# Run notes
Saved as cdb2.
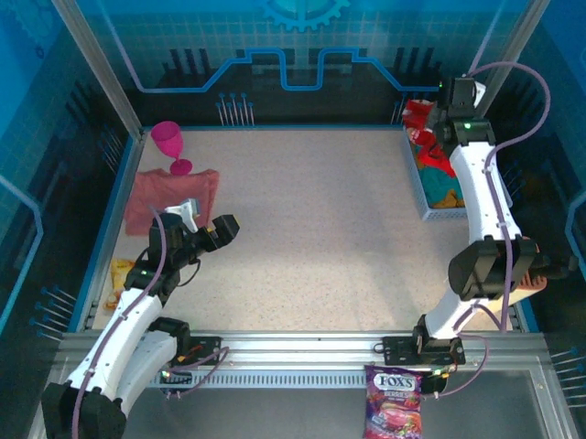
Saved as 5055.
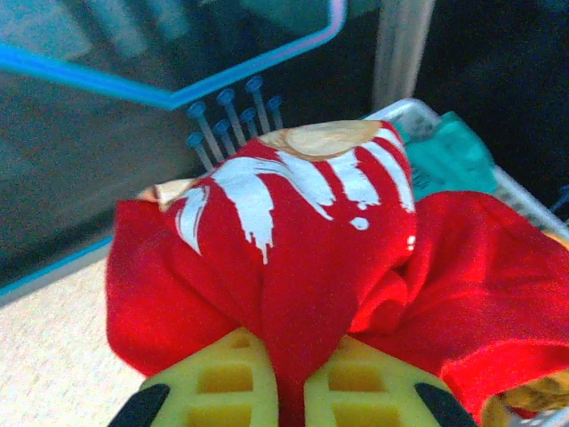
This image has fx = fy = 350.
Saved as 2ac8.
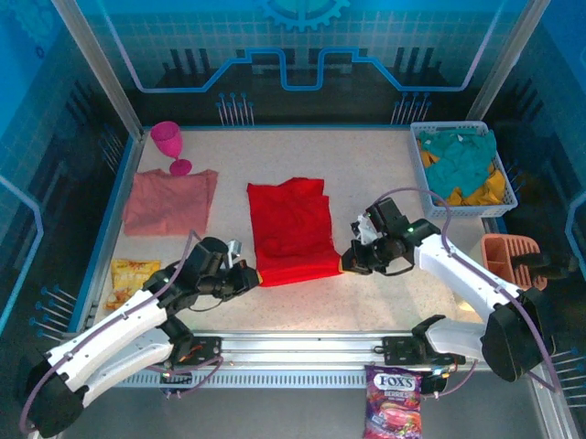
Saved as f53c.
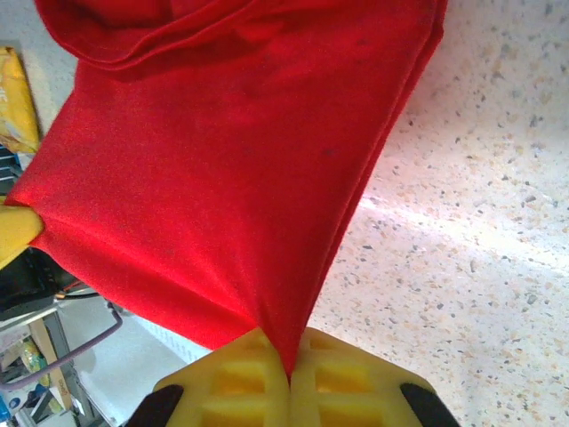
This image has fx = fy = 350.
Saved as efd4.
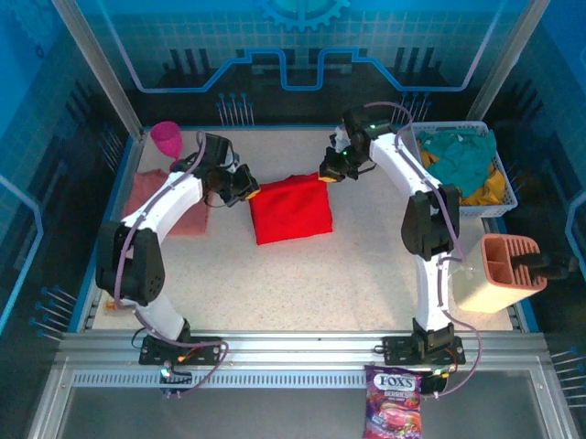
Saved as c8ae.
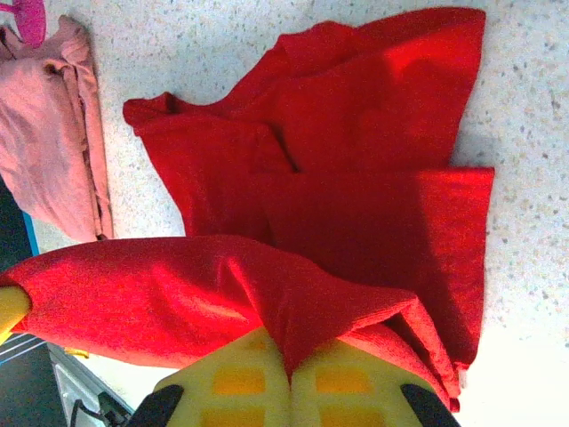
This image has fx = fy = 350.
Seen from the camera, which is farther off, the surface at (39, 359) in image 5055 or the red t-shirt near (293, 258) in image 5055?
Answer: surface at (39, 359) in image 5055
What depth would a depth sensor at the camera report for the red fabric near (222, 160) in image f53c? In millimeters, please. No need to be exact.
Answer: 166
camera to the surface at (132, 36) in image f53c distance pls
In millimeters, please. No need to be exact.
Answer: 196
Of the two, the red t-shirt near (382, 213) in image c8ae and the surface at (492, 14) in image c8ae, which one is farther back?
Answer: red t-shirt near (382, 213) in image c8ae
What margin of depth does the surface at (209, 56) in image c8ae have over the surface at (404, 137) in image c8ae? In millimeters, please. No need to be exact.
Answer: 75
